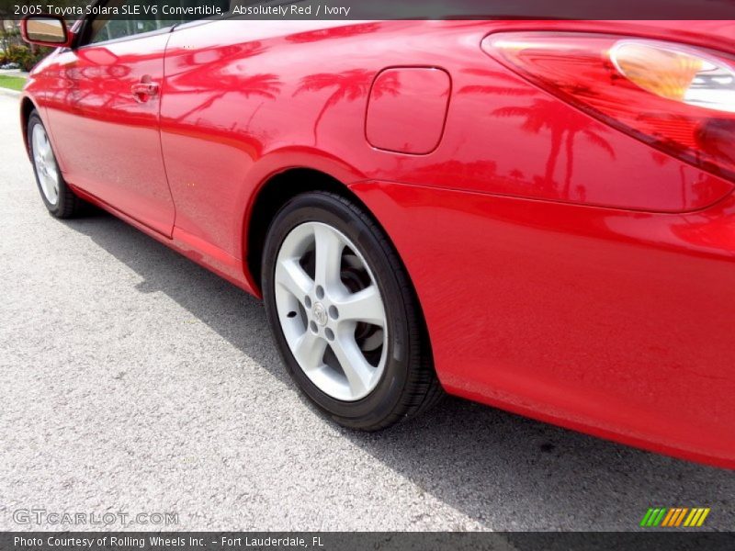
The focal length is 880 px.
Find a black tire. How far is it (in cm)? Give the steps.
Pixel: (401, 314)
Edges: (309, 193), (404, 419)
Size in the image = sqrt((404 - 309)^2 + (419 - 193)^2) = 245 px
True size: about 63.0 cm
Distance = focal length * true size / size in the image = 880 * 63.0 / 245 = 226.3 cm
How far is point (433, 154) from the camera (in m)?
1.97
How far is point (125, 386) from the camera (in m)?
2.72
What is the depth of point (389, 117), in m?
2.04
